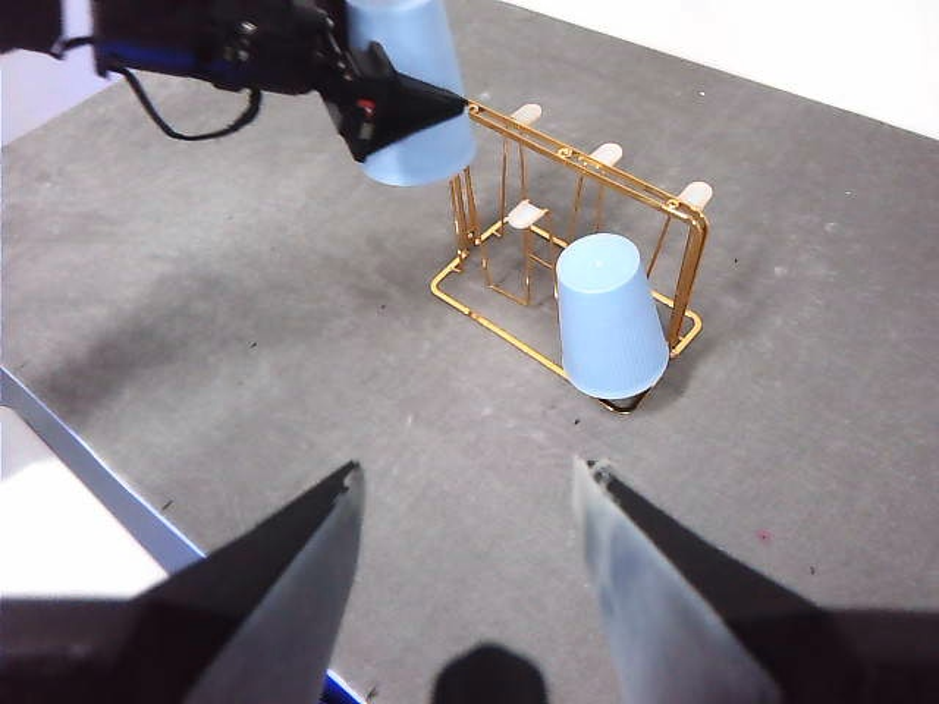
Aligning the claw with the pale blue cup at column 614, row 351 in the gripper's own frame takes 94 millimetres right and 96 millimetres down.
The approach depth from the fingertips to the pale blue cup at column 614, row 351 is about 317 millimetres.
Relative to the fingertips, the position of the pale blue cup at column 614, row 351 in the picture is higher.
